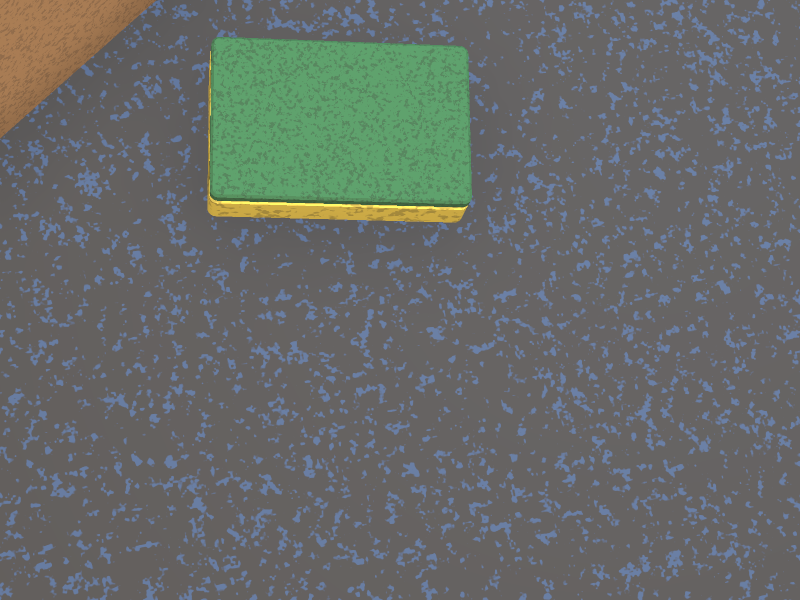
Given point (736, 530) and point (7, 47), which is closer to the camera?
point (7, 47)

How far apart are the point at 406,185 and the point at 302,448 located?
106 mm

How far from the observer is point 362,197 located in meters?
0.75

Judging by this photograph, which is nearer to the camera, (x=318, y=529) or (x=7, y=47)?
(x=7, y=47)

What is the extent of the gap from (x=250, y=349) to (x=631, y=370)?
5.77 inches

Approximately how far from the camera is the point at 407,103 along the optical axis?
2.488ft

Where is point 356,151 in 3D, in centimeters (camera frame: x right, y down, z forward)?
(-1.6, -5.6, 75.1)

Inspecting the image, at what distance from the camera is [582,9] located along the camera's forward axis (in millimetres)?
807

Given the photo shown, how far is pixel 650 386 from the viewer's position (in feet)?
2.52

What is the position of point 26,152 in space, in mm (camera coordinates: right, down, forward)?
(-142, -56, 761)

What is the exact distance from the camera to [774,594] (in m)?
0.75

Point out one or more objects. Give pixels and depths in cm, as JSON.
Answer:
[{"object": "sponge", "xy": [338, 130], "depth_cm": 75.2}]

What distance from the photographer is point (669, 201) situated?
790mm

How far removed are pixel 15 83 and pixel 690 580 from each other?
12.21 inches

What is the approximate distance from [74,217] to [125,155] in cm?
3.1

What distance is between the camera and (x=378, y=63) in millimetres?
761

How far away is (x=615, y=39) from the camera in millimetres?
806
